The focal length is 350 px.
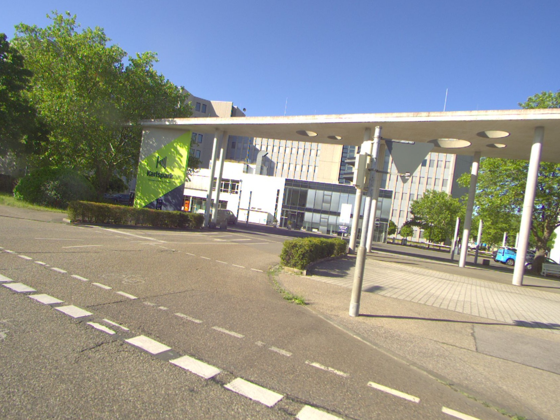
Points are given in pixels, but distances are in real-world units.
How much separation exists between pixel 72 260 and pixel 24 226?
25.0 feet

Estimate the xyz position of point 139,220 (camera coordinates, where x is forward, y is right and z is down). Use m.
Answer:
(20.45, -8.50, 0.62)

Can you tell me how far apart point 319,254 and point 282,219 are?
51.0m

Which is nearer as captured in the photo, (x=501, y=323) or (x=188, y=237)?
(x=501, y=323)

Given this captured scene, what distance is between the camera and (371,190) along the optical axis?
630cm

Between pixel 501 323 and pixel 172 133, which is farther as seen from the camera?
pixel 172 133

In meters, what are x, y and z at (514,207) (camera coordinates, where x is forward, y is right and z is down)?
(34.99, 22.77, -0.22)

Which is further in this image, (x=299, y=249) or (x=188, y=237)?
(x=188, y=237)

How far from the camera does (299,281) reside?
9.23 m

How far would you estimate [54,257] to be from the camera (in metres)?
7.82

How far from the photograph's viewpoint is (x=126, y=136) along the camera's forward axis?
36.7m

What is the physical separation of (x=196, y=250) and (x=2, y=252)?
6811 mm

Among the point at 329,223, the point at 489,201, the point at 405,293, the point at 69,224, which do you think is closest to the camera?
the point at 405,293

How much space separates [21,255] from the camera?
743 cm

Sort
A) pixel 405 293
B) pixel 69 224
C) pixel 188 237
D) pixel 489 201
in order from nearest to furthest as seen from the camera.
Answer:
pixel 405 293, pixel 69 224, pixel 188 237, pixel 489 201

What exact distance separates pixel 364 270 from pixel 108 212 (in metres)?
16.4

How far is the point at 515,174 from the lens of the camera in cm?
2818

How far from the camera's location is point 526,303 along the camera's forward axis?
39.7ft

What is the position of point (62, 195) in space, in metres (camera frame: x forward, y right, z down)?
(21.95, -14.29, -0.89)

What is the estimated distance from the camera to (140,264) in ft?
28.4

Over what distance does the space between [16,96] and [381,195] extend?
46.1 metres

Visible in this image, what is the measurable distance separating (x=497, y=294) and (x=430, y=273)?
4.73 m

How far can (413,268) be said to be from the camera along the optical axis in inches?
736
